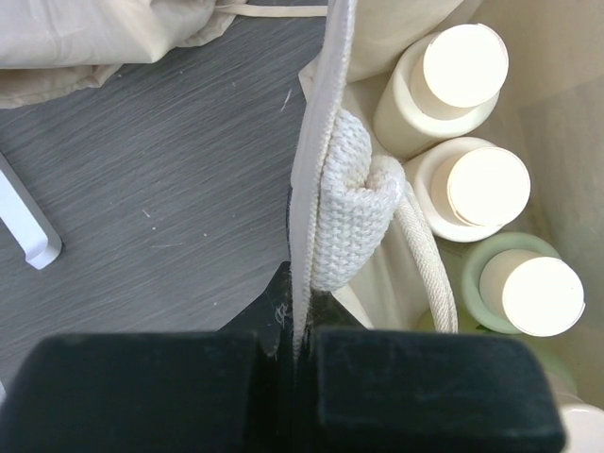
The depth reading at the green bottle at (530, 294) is 8.2 in.
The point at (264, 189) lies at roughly 14.8 in from the camera.
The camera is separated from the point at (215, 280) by 15.2 in.
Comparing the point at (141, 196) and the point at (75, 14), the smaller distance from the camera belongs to the point at (75, 14).
